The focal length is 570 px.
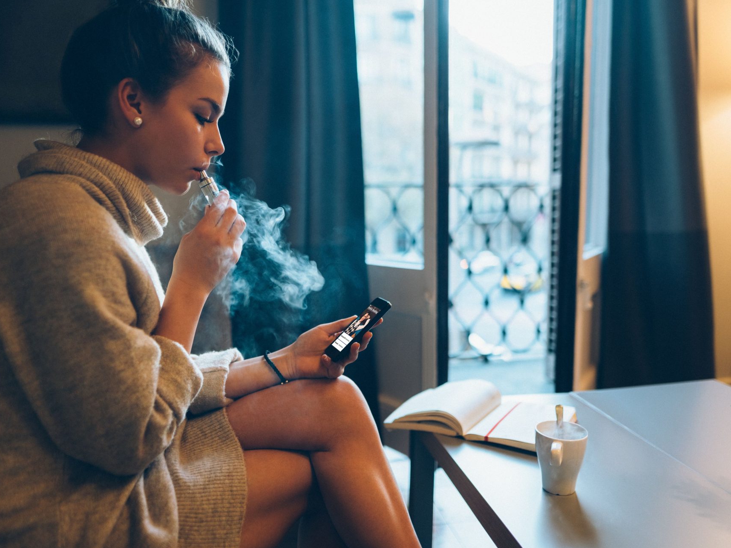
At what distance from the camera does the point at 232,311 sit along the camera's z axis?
205cm

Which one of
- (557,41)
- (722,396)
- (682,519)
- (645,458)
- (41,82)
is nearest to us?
(682,519)

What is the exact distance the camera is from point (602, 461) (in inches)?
42.3

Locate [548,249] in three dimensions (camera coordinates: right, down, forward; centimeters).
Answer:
(86, -11, 267)

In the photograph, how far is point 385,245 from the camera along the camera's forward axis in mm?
3459

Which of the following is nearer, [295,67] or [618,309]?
[295,67]

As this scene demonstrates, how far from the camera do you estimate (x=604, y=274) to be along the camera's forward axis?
2.54m

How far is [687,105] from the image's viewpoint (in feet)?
7.88

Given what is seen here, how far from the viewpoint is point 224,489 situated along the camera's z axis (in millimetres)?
864

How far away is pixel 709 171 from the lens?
8.70 feet

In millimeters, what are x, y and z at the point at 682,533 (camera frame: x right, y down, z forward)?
(474, 388, 844)

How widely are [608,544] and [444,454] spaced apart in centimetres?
38

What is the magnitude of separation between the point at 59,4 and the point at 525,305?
144 inches

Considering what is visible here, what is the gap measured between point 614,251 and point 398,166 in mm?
1017

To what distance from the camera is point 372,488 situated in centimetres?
93

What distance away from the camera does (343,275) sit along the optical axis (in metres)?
2.16

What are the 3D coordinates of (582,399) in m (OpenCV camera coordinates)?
(0.54, 0.31, 1.41)

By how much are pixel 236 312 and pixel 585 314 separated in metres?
1.55

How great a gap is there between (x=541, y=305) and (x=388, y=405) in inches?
98.8

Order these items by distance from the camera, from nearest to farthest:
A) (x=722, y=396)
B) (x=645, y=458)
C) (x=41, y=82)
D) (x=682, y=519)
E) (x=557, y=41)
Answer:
(x=682, y=519) < (x=645, y=458) < (x=722, y=396) < (x=41, y=82) < (x=557, y=41)

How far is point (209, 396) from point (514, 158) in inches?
165

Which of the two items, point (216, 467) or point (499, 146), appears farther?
point (499, 146)

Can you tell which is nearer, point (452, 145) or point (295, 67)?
point (295, 67)
